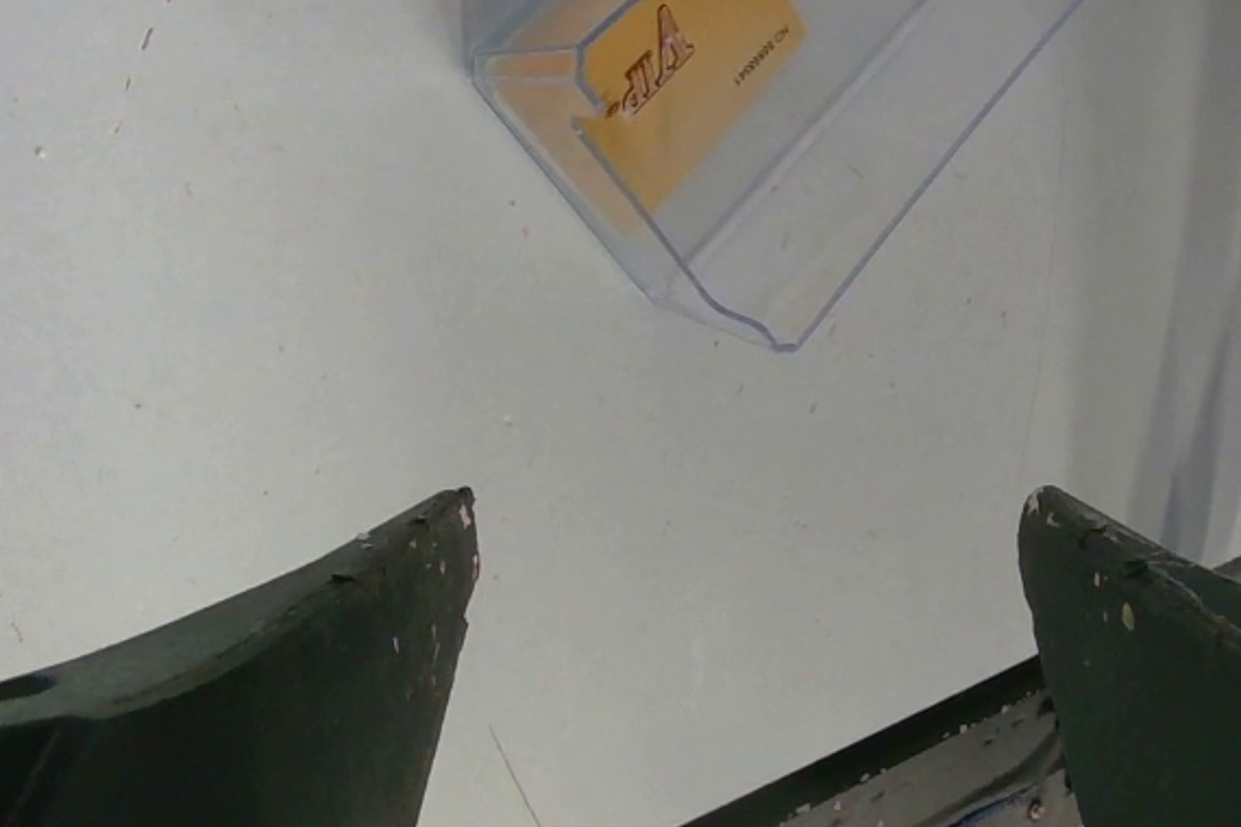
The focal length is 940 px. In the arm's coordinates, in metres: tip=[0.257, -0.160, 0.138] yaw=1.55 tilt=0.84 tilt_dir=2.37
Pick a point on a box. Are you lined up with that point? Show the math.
Box: pixel (913, 103)
Spot straight below the gripper: (443, 344)
Offset right in the image ≈ 0.177 m
Offset up in the image ≈ 0.062 m
Image right, in the arm's axes = (cos(yaw), sin(yaw)) = (cos(1.55), sin(1.55)) = (0.021, 1.000)
Image up, in the arm's axes = (-sin(yaw), cos(yaw)) = (-1.000, 0.021)
Move = offset right · image right + offset up · image up = 0.177 · (0.021, 1.000) + 0.062 · (-1.000, 0.021) = (-0.058, 0.178) m
New position = tip + move = (0.257, -0.160) + (-0.058, 0.178) = (0.199, 0.018) m
Length of the move = √((-0.058)² + 0.178²) = 0.187 m
Lined up (within 0.02 m)? 0.187 ≥ 0.02, so no
